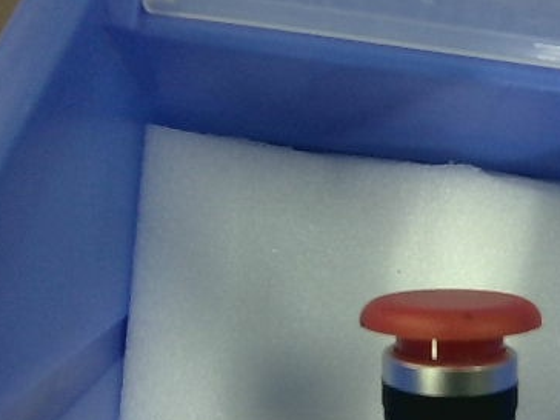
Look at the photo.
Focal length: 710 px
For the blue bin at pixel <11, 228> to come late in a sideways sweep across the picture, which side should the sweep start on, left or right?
right
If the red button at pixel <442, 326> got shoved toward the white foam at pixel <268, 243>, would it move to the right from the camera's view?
no
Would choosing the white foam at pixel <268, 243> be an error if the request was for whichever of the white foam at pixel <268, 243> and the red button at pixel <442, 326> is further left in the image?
no
